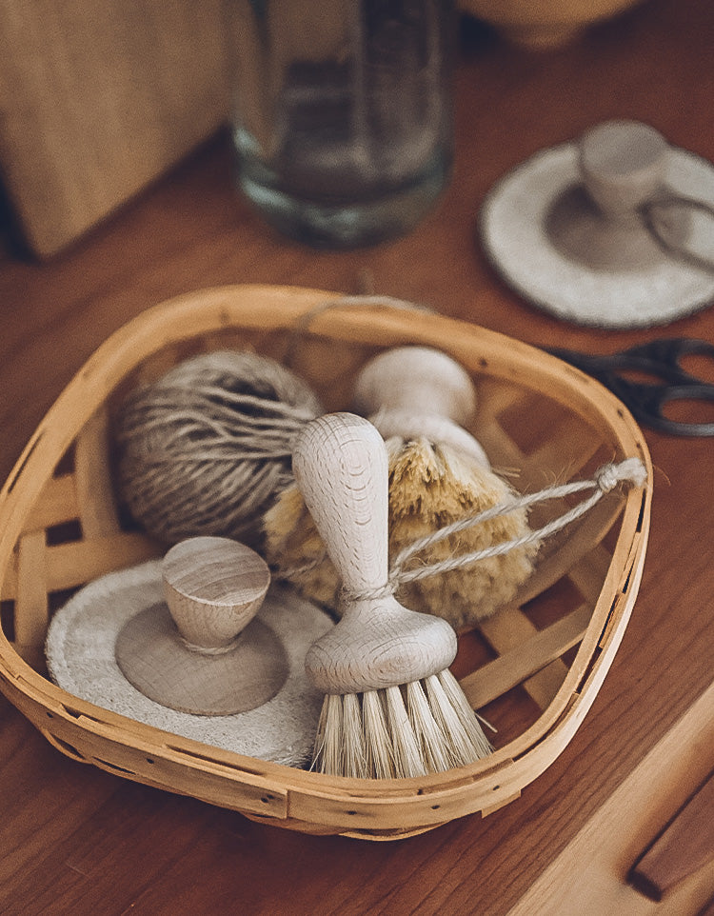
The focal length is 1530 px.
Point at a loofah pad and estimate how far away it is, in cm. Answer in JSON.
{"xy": [117, 695], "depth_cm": 54.7}
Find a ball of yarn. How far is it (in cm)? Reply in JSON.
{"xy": [209, 444], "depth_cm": 60.3}
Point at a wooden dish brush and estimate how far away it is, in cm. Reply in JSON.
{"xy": [376, 627], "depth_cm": 53.3}
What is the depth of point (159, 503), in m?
0.61
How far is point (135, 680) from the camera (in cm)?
55.7
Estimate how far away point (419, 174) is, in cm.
76.5
